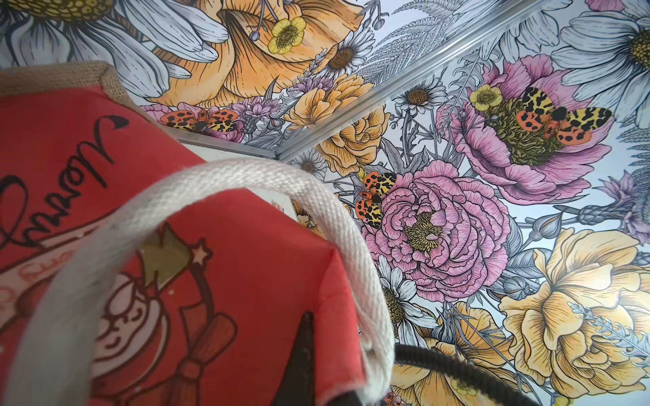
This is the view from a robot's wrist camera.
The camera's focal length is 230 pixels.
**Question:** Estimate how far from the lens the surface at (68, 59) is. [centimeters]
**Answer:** Estimated at 25.1 centimeters.

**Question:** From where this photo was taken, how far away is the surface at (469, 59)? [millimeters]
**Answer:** The surface at (469, 59) sits about 564 millimeters away.

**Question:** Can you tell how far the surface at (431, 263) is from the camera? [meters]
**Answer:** It's roughly 0.621 meters from the lens.

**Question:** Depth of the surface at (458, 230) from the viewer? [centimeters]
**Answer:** That's 59.2 centimeters.

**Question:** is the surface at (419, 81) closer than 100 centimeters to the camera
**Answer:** yes

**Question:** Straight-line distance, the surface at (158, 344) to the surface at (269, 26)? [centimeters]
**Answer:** That's roughly 36.0 centimeters.

